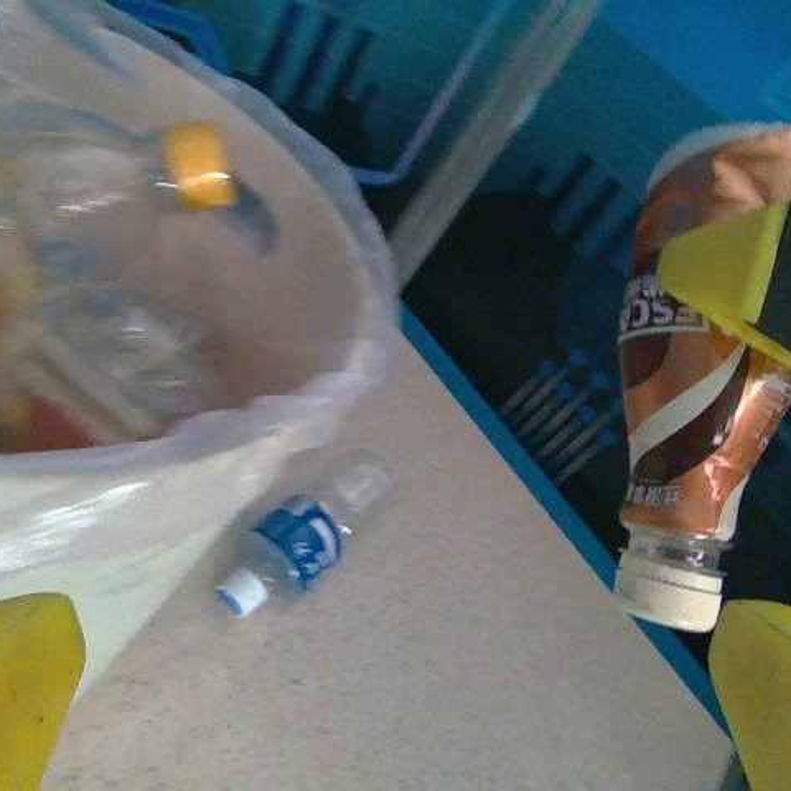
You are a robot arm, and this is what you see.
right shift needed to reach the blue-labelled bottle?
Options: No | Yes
No

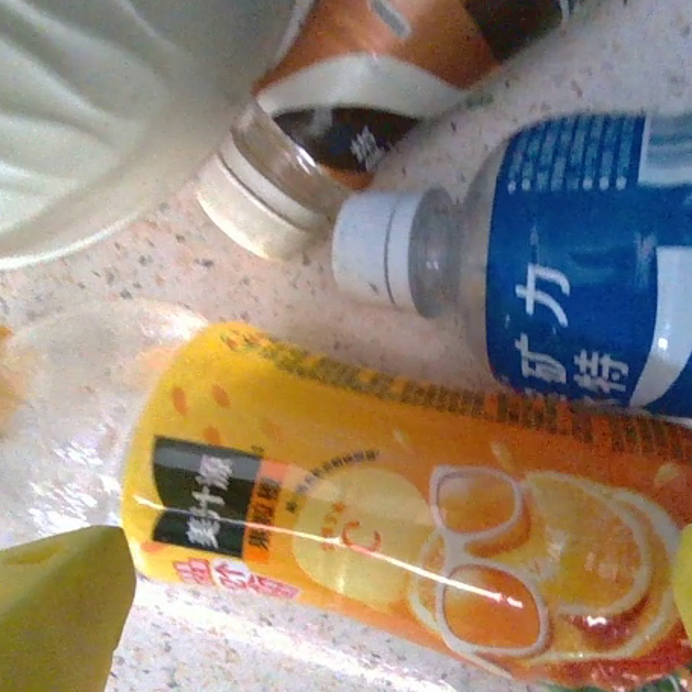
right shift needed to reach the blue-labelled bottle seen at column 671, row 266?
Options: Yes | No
Yes

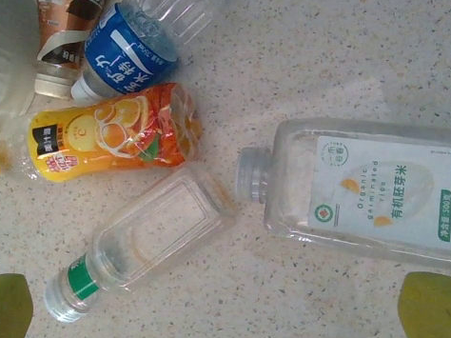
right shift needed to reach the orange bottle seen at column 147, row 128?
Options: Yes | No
No

